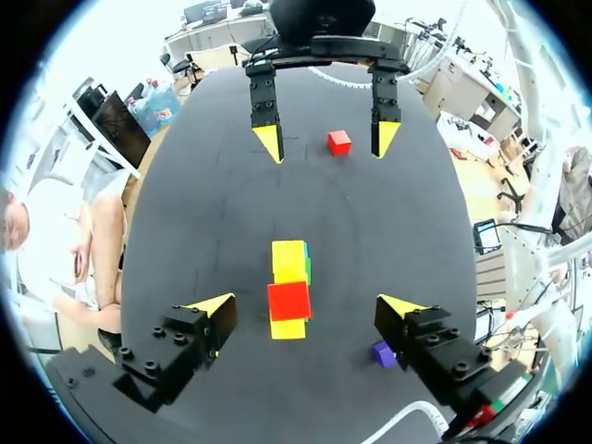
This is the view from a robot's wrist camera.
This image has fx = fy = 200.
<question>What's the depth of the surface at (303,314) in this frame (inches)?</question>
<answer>5.4 inches.</answer>
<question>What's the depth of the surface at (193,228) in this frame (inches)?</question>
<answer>10.9 inches.</answer>
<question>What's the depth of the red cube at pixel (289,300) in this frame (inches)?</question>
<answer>5.5 inches.</answer>
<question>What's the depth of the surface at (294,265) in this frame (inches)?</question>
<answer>7.0 inches.</answer>
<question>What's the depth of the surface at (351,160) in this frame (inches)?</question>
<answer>12.8 inches.</answer>
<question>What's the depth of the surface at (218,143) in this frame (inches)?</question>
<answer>13.1 inches.</answer>
